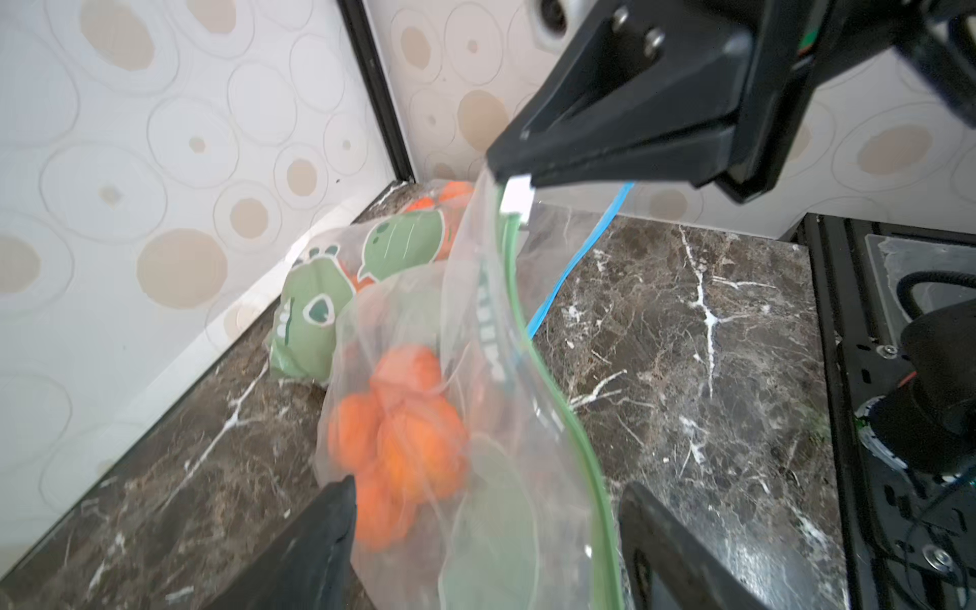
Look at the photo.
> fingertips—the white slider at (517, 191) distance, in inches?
3.7 inches
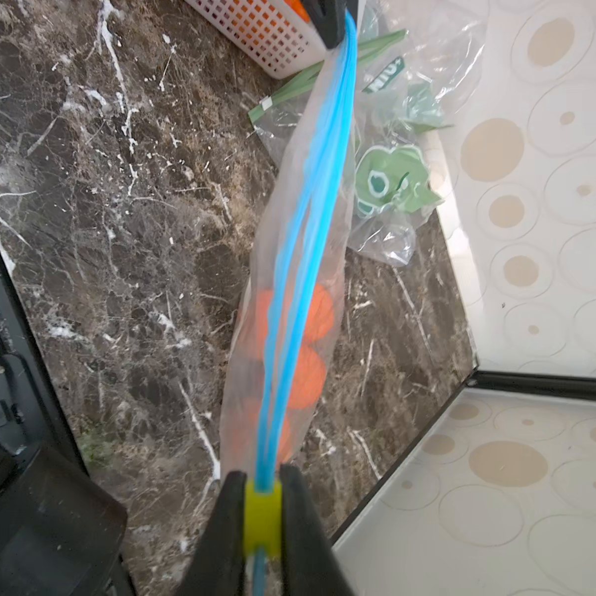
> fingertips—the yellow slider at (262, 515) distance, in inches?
0.6 inches
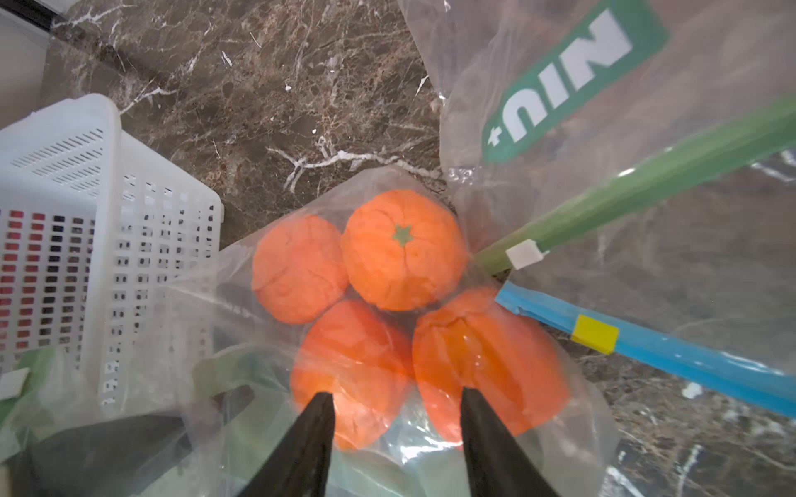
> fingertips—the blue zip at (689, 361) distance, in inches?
4.3 inches
